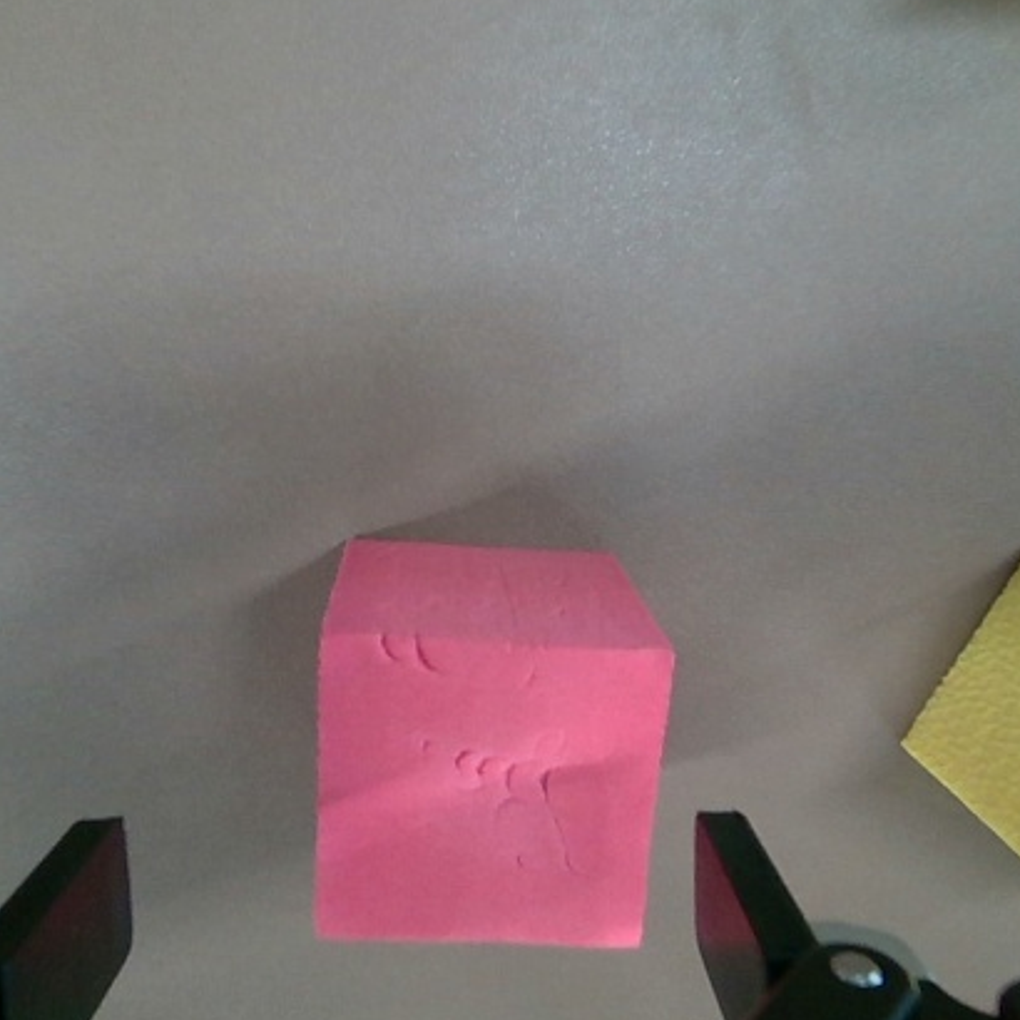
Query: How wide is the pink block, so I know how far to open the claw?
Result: 6.0 centimeters
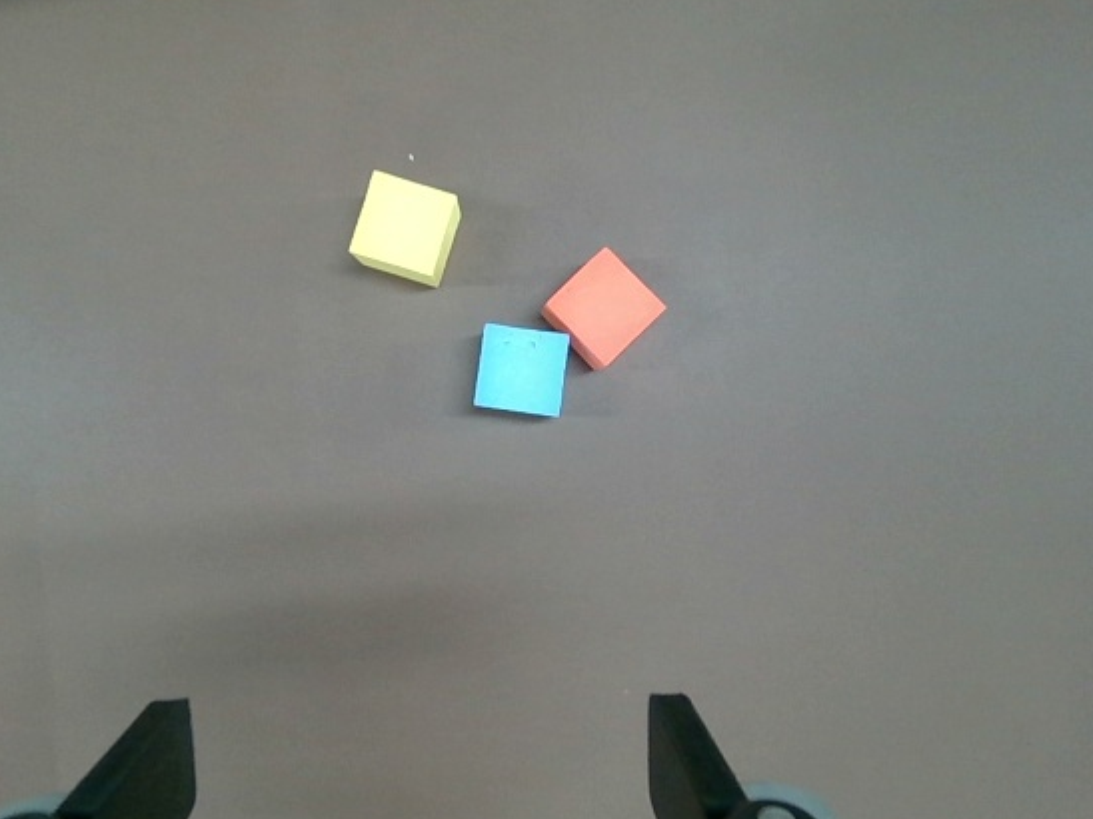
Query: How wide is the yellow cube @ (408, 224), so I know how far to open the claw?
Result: 6.8 centimeters
